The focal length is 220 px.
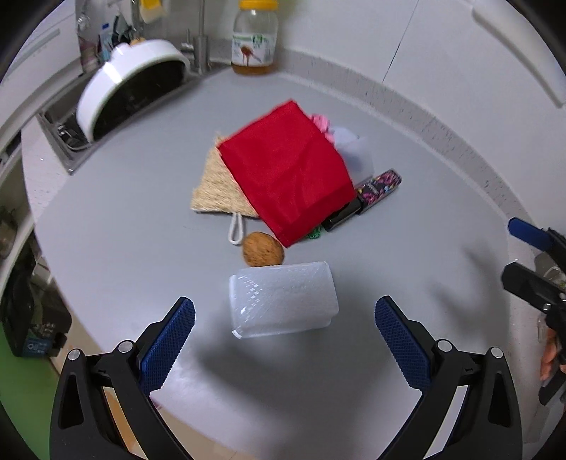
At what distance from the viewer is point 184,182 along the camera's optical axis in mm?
208

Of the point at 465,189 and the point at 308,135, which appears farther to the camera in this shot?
the point at 465,189

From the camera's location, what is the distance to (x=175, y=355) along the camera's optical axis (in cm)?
8.4

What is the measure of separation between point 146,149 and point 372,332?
1.090ft

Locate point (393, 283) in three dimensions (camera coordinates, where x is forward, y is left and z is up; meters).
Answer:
(0.196, -0.108, -0.045)

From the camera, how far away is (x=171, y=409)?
11.6 cm

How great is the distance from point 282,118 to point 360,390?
260mm

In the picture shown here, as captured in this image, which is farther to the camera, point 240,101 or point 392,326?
point 240,101

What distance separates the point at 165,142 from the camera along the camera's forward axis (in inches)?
9.11

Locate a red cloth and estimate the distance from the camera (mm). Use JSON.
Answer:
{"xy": [287, 173], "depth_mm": 182}

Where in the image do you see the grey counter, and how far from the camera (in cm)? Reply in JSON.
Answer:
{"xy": [124, 247], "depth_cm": 16.6}

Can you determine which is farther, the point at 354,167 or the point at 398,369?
the point at 354,167

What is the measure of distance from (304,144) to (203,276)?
14.5cm

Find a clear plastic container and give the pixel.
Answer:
(281, 299)

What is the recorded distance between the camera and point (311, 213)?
7.16 inches

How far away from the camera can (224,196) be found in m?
0.189

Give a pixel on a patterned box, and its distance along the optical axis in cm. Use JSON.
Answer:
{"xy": [379, 185], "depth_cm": 22.1}

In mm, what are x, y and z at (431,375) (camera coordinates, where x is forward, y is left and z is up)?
(52, -51, -48)

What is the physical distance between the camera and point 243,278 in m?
0.141

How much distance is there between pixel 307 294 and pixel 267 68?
43.6cm

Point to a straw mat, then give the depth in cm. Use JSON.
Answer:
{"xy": [216, 187], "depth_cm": 19.2}

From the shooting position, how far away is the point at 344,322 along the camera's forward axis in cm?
17.3
